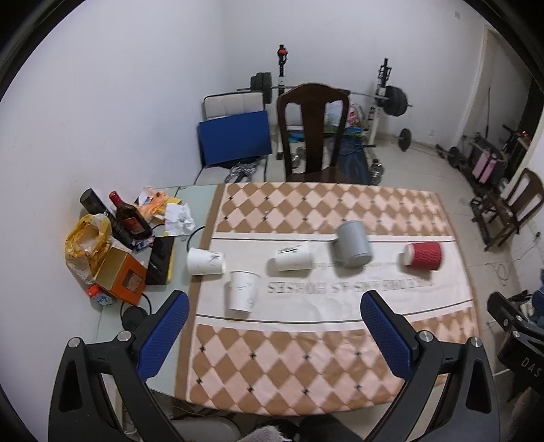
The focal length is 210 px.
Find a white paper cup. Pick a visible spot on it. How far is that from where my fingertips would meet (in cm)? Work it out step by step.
Where the fingertips would meet: pixel (272, 284), depth ~ 13.1 cm
White paper cup: pixel (293, 261), depth ~ 48.4 cm
Forward = object depth - fingertip depth = 48.4 - 13.1 = 35.3 cm
Right of the fingertips ~ 4.8 cm
Down from the fingertips ~ 3.9 cm
Total distance = sqrt(forward**2 + right**2 + down**2) = sqrt(35.3**2 + 4.8**2 + 3.9**2) = 35.8 cm
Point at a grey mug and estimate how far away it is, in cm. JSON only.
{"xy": [352, 244], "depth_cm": 47.9}
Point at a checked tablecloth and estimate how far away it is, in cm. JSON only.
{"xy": [326, 347], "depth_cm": 40.8}
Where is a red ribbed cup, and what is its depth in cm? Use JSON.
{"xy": [423, 256], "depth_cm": 45.3}
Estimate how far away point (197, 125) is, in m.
1.113
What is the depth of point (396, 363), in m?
0.069
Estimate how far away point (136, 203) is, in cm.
63.8
